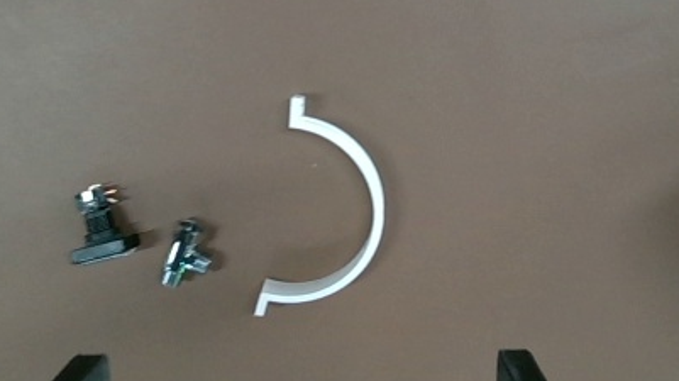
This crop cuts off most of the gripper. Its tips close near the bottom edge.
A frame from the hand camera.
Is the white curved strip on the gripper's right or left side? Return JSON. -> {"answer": "left"}
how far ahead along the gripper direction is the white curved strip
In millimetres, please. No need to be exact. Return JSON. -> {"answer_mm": 388}
